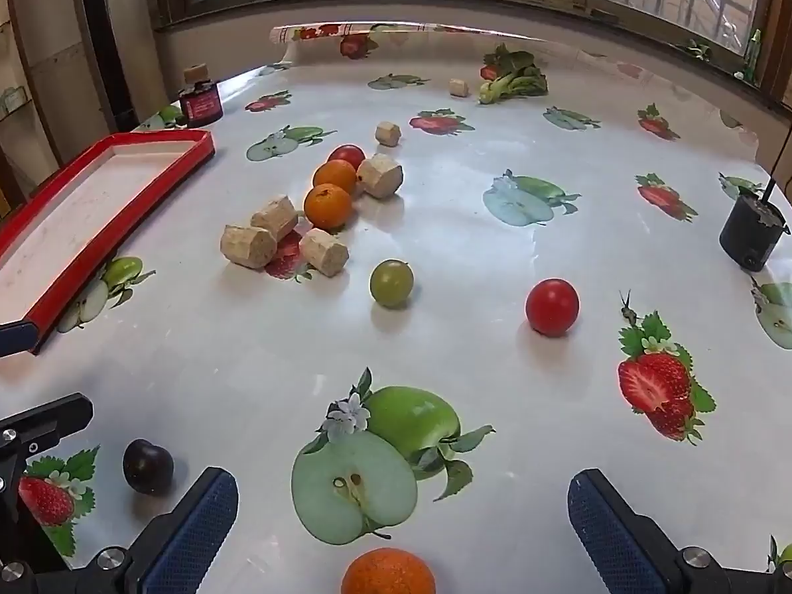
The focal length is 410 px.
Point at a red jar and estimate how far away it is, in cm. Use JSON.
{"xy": [201, 96], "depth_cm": 42.6}
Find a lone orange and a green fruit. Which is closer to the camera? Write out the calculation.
Lone orange: at (387, 592), depth ≈ 12.9 cm
Green fruit: at (392, 282), depth ≈ 23.4 cm
Comparison: 12.9 < 23.4
Closer to the camera: lone orange
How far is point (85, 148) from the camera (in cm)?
152.9
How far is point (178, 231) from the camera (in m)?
0.30
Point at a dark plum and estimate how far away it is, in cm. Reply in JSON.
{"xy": [148, 466], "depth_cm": 16.3}
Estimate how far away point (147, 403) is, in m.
0.21
